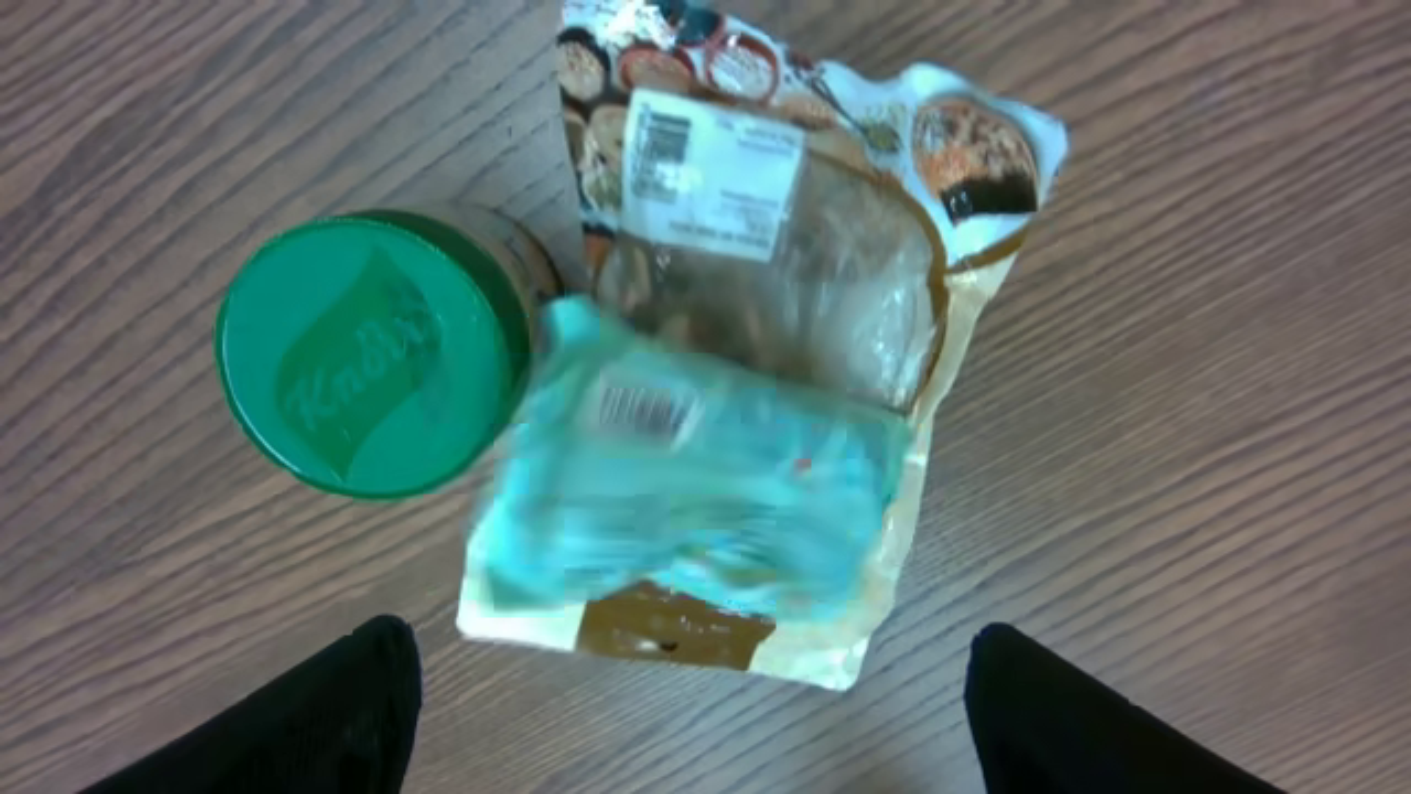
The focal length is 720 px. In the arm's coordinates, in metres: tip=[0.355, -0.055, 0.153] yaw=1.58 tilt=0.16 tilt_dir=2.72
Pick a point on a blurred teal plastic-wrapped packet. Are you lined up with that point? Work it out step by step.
Blurred teal plastic-wrapped packet: at (706, 477)
Going straight down, the gripper lands at: (676, 426)
Error right in the image ≈ 0.007 m
Error up in the image ≈ -0.013 m
Image right, in the arm's axes = (cos(yaw), sin(yaw)) = (cos(1.58), sin(1.58)) = (-0.009, 1.000)
Image up, in the arm's axes = (-sin(yaw), cos(yaw)) = (-1.000, -0.009)
Move = error right × image right + error up × image up = 0.007 × (-0.009, 1.000) + (-0.013) × (-1.000, -0.009) = (0.013, 0.007) m
New position = tip + move = (0.355, -0.055) + (0.013, 0.007) = (0.368, -0.048) m
Length of the move = √(0.013² + 0.007²) = 0.015 m
Lined up (within 0.02 m)? 0.015 < 0.02, so yes
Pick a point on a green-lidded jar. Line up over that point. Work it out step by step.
Green-lidded jar: at (371, 349)
Going straight down, the gripper lands at: (676, 426)
Error right in the image ≈ -0.069 m
Error up in the image ≈ 0.026 m
Image right, in the arm's axes = (cos(yaw), sin(yaw)) = (cos(1.58), sin(1.58)) = (-0.009, 1.000)
Image up, in the arm's axes = (-sin(yaw), cos(yaw)) = (-1.000, -0.009)
Move = error right × image right + error up × image up = -0.069 × (-0.009, 1.000) + 0.026 × (-1.000, -0.009) = (-0.025, -0.069) m
New position = tip + move = (0.355, -0.055) + (-0.025, -0.069) = (0.330, -0.124) m
Length of the move = √((-0.025)² + (-0.069)²) = 0.073 m
Lined up to begin with (within 0.02 m)? 0.073 ≥ 0.02, so no
